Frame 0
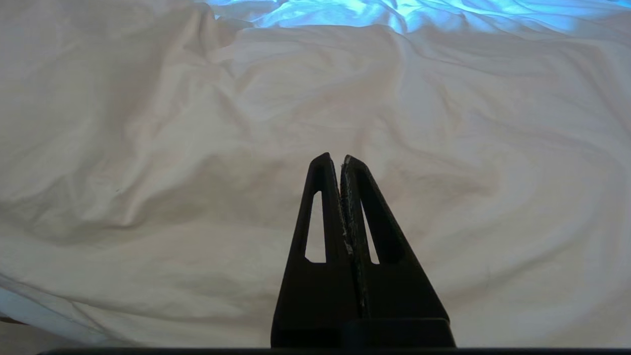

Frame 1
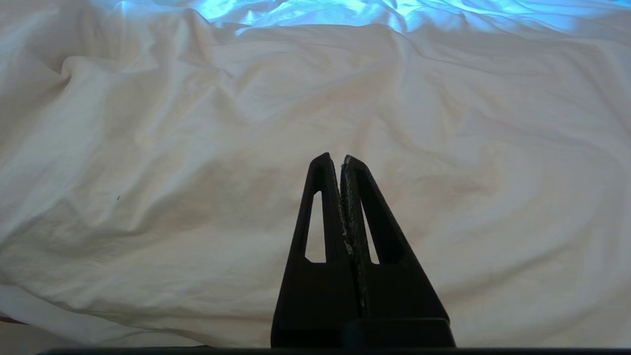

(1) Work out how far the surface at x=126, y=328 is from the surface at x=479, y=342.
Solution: About 31.2 cm.
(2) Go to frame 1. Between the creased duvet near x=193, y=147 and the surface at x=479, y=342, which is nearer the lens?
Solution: The surface at x=479, y=342.
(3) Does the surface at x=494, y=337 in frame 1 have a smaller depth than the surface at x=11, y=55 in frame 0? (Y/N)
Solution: Y.
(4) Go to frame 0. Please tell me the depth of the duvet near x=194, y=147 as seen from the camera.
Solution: About 30.3 cm.
